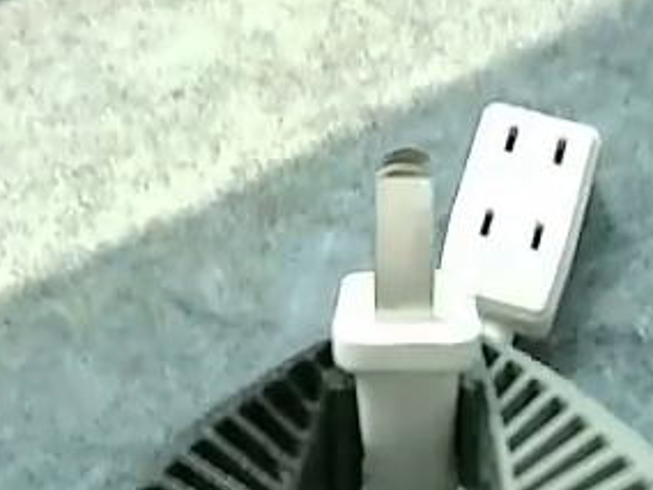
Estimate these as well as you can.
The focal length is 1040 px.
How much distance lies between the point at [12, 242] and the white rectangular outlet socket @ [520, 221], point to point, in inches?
5.3
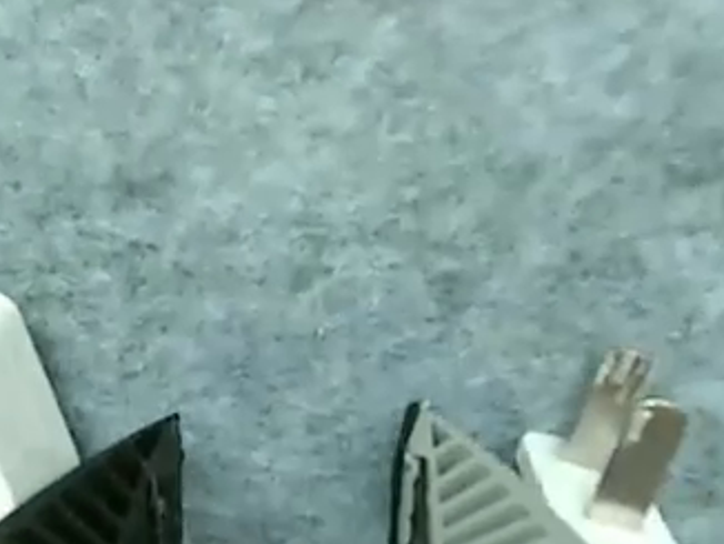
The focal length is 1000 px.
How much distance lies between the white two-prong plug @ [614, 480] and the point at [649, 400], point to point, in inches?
0.4
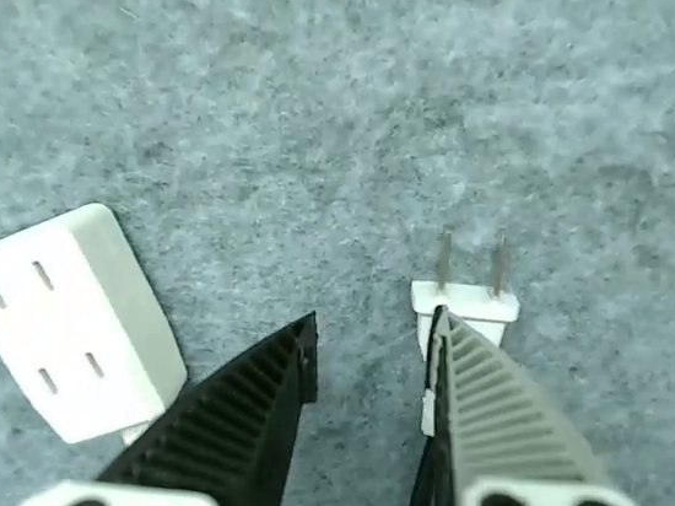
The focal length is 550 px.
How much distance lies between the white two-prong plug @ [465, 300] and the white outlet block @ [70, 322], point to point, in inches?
3.5
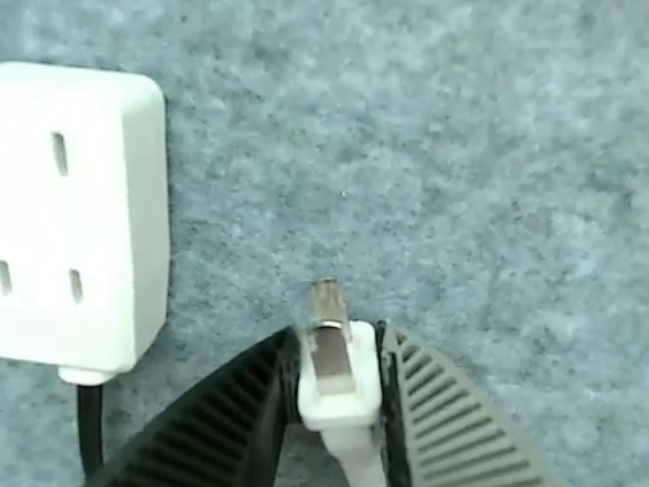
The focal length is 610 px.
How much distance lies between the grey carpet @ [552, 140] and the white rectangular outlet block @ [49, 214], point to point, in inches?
3.3
